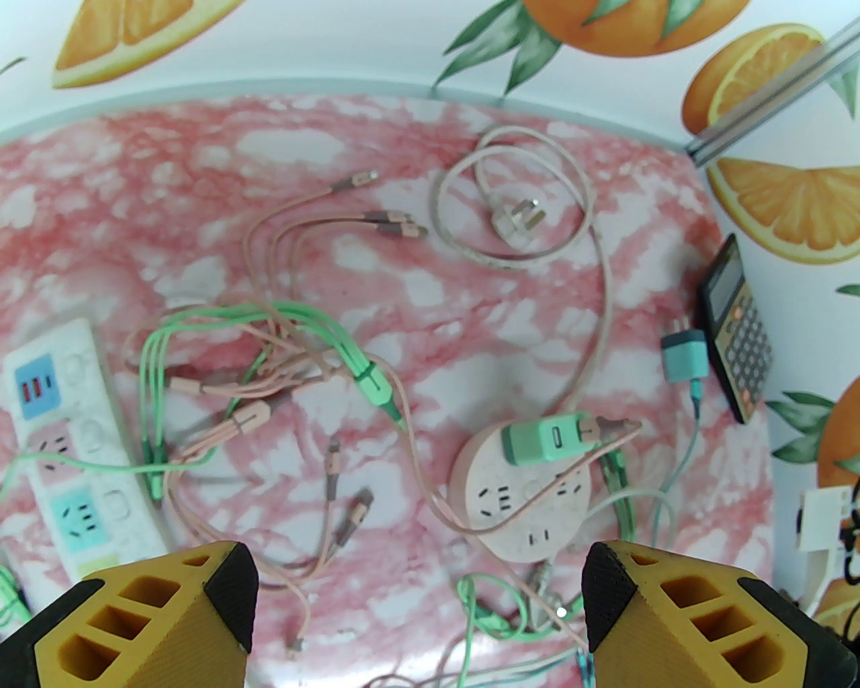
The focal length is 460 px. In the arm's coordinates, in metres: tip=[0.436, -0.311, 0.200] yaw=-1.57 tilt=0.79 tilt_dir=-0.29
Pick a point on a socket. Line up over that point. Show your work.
Socket: at (517, 545)
Where the gripper would land: (308, 500)
Gap right in the picture ≈ 0.131 m
Gap up in the picture ≈ -0.033 m
Picture right, in the arm's axes = (cos(yaw), sin(yaw)) = (cos(-1.57), sin(-1.57)) = (0.001, -1.000)
Picture up, in the arm's axes = (-sin(yaw), cos(yaw)) = (1.000, 0.001)
Move = gap right × picture right + gap up × picture up = 0.131 × (0.001, -1.000) + (-0.033) × (1.000, 0.001) = (-0.033, -0.131) m
Goal = tip + move = (0.436, -0.311) + (-0.033, -0.131) = (0.403, -0.442) m
Distance to move = √((-0.033)² + (-0.131)²) = 0.135 m
Lined up already (within 0.02 m)? 0.135 ≥ 0.02, so no
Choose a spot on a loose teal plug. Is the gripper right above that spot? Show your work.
Loose teal plug: at (684, 356)
Where the gripper would land: (308, 500)
Gap right in the picture ≈ 0.318 m
Gap up in the picture ≈ 0.107 m
Picture right, in the arm's axes = (cos(yaw), sin(yaw)) = (cos(-1.57), sin(-1.57)) = (0.001, -1.000)
Picture up, in the arm's axes = (-sin(yaw), cos(yaw)) = (1.000, 0.001)
Move = gap right × picture right + gap up × picture up = 0.318 × (0.001, -1.000) + 0.107 × (1.000, 0.001) = (0.107, -0.318) m
Goal = tip + move = (0.436, -0.311) + (0.107, -0.318) = (0.543, -0.629) m
Distance to move = √(0.107² + (-0.318)²) = 0.336 m
Lined up (within 0.02 m)? 0.336 ≥ 0.02, so no
